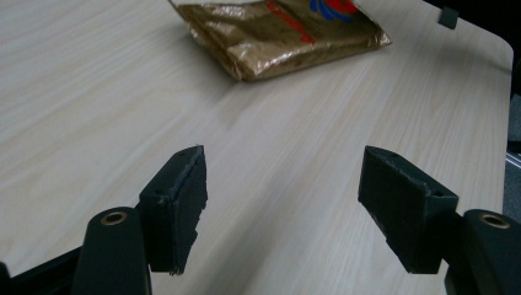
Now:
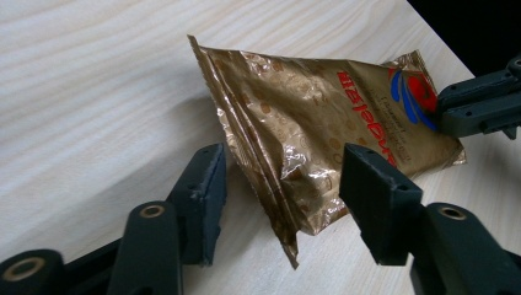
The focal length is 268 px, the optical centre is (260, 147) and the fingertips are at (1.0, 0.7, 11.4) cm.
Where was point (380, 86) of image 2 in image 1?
[301, 6]
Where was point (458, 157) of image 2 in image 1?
[382, 38]
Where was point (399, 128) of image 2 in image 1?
[317, 23]
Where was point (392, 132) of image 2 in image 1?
[311, 26]
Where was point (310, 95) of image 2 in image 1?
[246, 16]
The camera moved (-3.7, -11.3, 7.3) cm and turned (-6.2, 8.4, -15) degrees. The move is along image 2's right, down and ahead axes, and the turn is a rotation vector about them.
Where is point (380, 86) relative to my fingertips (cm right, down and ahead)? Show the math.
Match in image 1: (301, 6)
Lens distortion: small
Without the rotation = (301, 6) rotated by (6.2, -8.4, 15) degrees = (303, -18)
Disparity in y = -18 - 86 = -104 px
Pixels from centre = -18 - 147 = -165 px
Depth = (focal length * move down - pixels from centre * move ahead) / disparity = (268 * (-11.3) - (-165) * 7.3) / (-104) = (-3028.4 - (-1204.5)) / (-104) = -1823.9 / (-104) = 17.5 cm
Right of the camera = (x - centre x) * depth / focal length = (380 - 260) * 17.5 / 268 = 7.8 cm
Down from the camera = (y - centre y) * depth / focal length = (86 - 147) * 17.5 / 268 = -4.0 cm
Offset = (right, down, depth) - fingertips = (7.8, -4.0, 17.5) - (1.0, 0.7, 11.4) = (6.8, -4.7, 6.1) cm
Is that point where the fingertips would close? no
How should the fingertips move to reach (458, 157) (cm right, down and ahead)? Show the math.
Match in image 1: (382, 38)
Lens distortion: small
Without the rotation = (382, 38) rotated by (6.2, -8.4, 15) degrees = (368, 41)
Disparity in y = 41 - 157 = -116 px
Pixels from centre = 41 - 147 = -106 px
Depth = (focal length * move down - pixels from centre * move ahead) / disparity = (268 * (-11.3) - (-106) * 7.3) / (-116) = (-3028.4 - (-773.8)) / (-116) = -2254.6 / (-116) = 19.4 cm
Right of the camera ~ 14.5 cm
Down from the camera ~ 0.8 cm
Offset = (right, down, depth) - fingertips = (14.5, 0.8, 19.4) - (1.0, 0.7, 11.4) = (13.5, 0.1, 8.0) cm
Is that point where the fingertips would close? no
